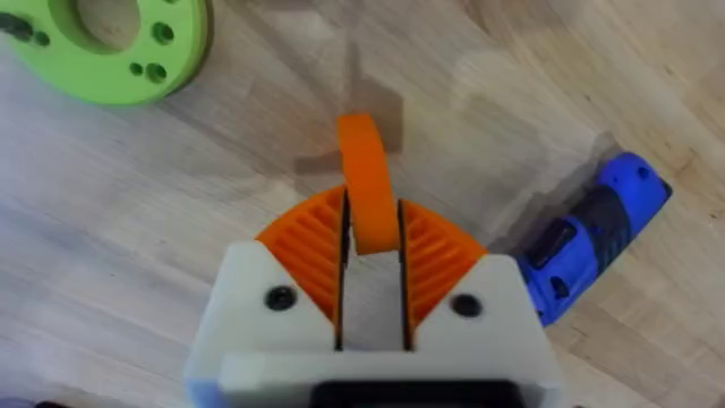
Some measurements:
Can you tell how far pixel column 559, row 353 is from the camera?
Roughly 33.4 cm.
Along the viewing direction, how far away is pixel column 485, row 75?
Roughly 24.4 cm.
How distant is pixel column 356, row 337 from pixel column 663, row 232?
Roughly 23.6 cm.
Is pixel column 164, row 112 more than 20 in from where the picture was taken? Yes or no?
No.
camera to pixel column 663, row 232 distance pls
Roughly 30.0 cm.
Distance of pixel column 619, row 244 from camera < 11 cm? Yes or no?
No.
